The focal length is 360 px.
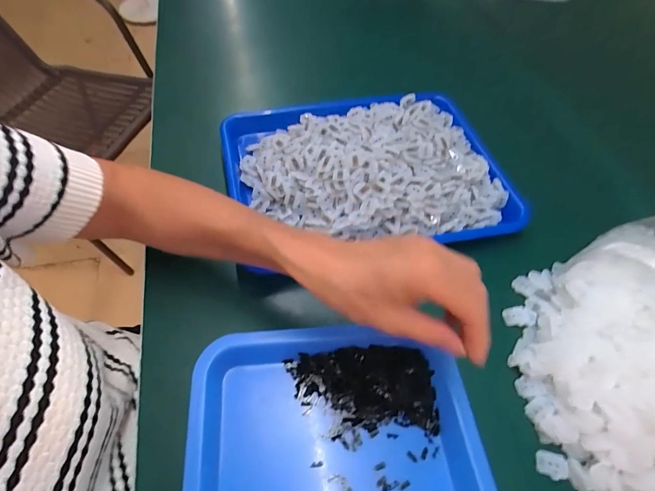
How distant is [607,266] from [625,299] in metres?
0.031

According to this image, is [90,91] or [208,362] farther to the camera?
[90,91]

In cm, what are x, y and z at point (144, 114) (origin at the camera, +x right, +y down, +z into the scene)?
(-52.9, -37.8, 99.0)

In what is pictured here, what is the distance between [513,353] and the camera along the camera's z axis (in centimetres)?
36.1

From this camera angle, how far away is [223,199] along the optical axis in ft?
1.008

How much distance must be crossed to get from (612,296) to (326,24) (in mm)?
1026

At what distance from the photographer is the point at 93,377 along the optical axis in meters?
0.244

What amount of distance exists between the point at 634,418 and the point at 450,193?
0.245 m

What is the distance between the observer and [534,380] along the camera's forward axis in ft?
1.123

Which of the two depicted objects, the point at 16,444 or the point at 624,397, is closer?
the point at 16,444

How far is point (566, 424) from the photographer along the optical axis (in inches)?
12.70

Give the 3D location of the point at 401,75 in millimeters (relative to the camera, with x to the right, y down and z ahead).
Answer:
(220, -519, 1104)

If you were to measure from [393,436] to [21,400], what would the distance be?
0.265 m

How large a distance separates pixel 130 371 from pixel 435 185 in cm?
38.5

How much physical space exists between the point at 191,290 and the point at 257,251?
14.6cm

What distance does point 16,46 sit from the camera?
0.938 m

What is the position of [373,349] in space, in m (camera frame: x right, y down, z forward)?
(0.040, 0.094, 0.340)

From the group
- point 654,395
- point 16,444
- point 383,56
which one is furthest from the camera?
point 383,56

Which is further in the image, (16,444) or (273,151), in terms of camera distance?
(273,151)

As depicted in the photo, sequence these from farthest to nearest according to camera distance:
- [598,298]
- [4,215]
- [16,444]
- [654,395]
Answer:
[598,298] → [654,395] → [4,215] → [16,444]

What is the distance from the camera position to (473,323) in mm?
251

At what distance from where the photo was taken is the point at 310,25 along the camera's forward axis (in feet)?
3.748

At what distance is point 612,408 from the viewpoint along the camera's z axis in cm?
31.1
